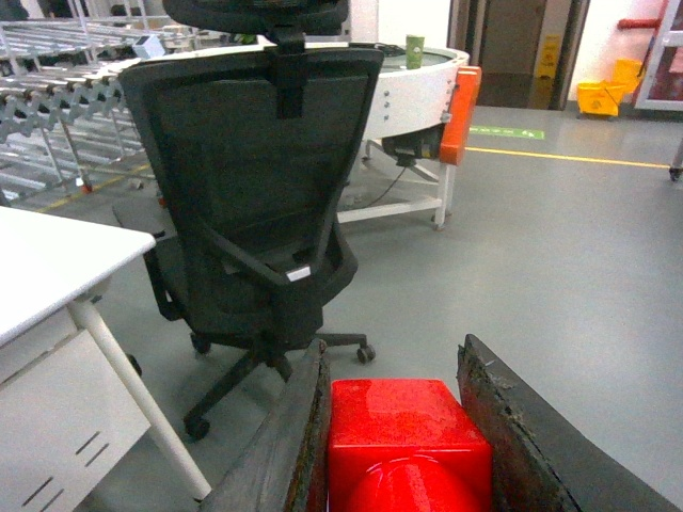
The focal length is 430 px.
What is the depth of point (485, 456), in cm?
7.8
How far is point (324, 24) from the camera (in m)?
0.752
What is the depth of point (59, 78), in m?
2.113
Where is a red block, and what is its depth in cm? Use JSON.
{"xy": [406, 443], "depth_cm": 7.8}
